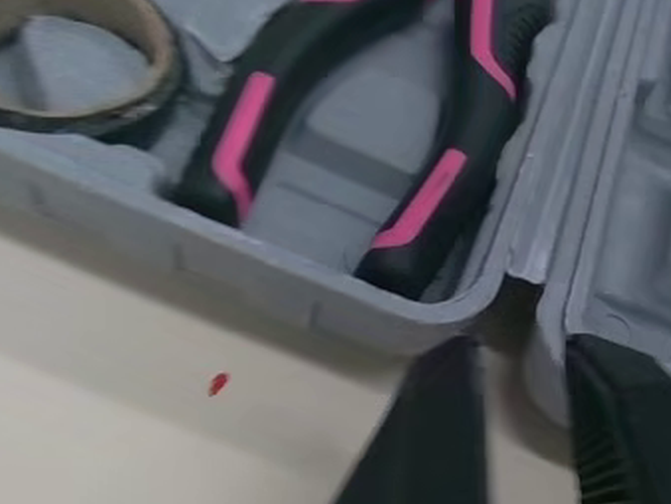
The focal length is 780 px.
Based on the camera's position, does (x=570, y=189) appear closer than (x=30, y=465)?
No

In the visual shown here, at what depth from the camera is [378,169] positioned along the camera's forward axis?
16.1 centimetres

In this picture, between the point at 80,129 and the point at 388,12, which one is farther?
the point at 388,12

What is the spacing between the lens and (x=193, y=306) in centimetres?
14.4

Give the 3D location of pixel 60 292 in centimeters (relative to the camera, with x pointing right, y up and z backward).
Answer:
(-4.5, -0.7, -13.8)

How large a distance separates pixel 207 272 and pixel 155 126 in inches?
1.27

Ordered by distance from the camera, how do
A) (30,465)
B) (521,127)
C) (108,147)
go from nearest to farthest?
(30,465) → (108,147) → (521,127)

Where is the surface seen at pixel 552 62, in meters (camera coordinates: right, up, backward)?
(0.051, 0.044, -0.181)

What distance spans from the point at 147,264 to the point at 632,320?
93mm

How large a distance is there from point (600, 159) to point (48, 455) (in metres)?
0.117

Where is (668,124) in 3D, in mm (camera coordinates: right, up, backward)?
(81, 32, -184)

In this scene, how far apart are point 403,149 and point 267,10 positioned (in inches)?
1.65

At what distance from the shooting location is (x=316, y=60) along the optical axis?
0.542ft

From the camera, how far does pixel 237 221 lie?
0.141 m

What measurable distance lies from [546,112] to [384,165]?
0.129 ft

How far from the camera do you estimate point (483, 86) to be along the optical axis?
16.4 centimetres

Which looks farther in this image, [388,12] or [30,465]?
[388,12]

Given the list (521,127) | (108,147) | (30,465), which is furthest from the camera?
(521,127)

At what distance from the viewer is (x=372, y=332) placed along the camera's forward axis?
0.135 m

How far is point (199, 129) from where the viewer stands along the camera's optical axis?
0.157 m

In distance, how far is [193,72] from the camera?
0.533 feet

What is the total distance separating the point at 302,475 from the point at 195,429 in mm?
19

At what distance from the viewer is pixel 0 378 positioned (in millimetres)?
128
